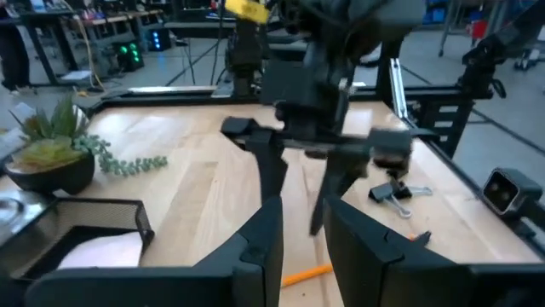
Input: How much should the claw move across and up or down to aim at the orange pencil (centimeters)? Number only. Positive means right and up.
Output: 3.6, -14.7
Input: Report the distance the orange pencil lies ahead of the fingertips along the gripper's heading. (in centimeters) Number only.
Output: 12.6
